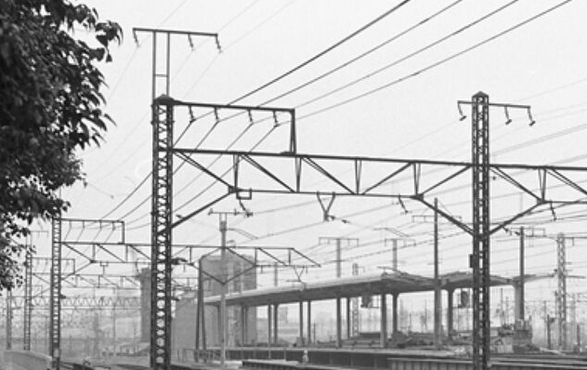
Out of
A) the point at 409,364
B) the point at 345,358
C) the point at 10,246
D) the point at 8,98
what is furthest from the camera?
the point at 345,358

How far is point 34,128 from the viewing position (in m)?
8.65

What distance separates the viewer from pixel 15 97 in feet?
25.1

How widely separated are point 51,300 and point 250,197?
41.8m

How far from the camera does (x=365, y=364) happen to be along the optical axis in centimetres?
6095

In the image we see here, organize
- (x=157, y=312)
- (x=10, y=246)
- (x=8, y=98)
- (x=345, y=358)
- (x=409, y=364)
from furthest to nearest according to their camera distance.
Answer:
(x=345, y=358) > (x=409, y=364) > (x=157, y=312) > (x=10, y=246) > (x=8, y=98)

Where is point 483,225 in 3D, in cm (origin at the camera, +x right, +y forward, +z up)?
(555, 3196, -118)

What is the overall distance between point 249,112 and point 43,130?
21.6 m

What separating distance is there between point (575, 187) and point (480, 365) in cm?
624

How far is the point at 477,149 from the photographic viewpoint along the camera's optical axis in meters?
32.0

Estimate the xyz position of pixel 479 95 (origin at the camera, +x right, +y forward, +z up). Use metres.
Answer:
(5.48, 32.27, 2.64)

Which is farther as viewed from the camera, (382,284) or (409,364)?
(382,284)

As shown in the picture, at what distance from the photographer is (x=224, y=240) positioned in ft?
199

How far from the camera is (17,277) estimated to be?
20.8m

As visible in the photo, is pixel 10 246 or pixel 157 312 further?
pixel 157 312

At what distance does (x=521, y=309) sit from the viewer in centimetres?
6635

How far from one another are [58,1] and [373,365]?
51113 millimetres

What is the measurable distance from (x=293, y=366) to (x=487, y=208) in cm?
1958

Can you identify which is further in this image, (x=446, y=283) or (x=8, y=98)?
(x=446, y=283)

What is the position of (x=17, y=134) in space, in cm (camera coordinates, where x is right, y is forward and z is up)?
(-201, 801, 37)

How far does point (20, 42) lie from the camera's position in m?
7.22

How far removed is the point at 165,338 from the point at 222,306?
2050cm

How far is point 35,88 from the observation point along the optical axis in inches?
311
